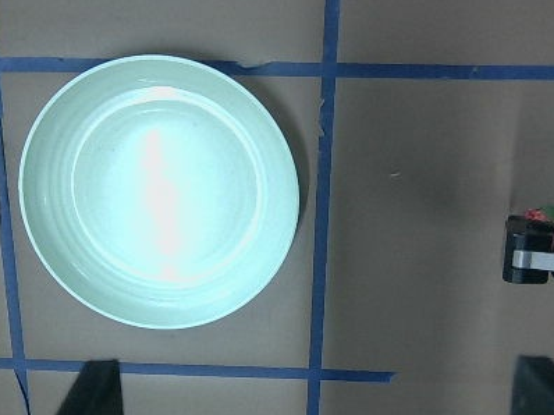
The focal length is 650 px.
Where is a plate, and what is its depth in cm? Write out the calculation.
Pixel: (160, 177)
Edges: (20, 192), (298, 192)
Size in the image = 298 - 20 = 278 px
Actual size ≈ 19.7 cm
Depth = focal length × actual size / size in the image = 650 × 19.7 / 278 = 46.1 cm
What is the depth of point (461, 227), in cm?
47.7
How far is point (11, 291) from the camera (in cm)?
50.7
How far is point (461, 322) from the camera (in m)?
0.498
